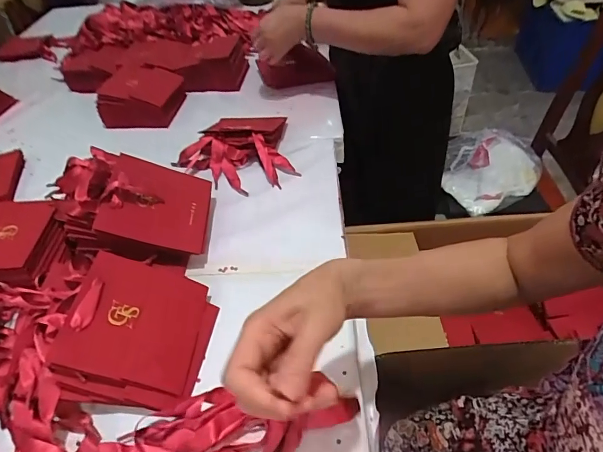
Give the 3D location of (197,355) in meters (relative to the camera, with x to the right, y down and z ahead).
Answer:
(-0.124, 0.154, 0.488)

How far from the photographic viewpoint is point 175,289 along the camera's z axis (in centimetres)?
51.7

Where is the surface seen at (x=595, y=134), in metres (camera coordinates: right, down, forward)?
(0.787, -0.245, 1.099)

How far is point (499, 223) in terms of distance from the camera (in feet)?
2.88

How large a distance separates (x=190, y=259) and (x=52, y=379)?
227 mm

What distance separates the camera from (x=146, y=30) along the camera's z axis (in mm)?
1128

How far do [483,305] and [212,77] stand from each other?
2.596ft

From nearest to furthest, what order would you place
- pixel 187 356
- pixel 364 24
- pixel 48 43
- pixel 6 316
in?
pixel 187 356 < pixel 6 316 < pixel 364 24 < pixel 48 43

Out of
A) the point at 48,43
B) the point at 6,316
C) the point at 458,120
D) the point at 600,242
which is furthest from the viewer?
the point at 458,120

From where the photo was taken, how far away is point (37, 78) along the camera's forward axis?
1.16 meters

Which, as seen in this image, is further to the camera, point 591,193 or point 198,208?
point 198,208

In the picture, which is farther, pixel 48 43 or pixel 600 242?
pixel 48 43

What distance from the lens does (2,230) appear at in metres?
0.58

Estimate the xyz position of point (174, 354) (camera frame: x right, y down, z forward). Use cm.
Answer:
(-14.6, 14.8, 47.4)

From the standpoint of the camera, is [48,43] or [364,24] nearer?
[364,24]

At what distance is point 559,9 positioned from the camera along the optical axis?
6.237 feet

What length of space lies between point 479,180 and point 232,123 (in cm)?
71.8

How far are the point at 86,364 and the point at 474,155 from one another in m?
1.16

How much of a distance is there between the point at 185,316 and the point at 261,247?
5.96 inches

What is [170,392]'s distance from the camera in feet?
1.46

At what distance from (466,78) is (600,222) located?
1761 mm

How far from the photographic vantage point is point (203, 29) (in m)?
1.25

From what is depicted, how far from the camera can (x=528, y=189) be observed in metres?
1.13
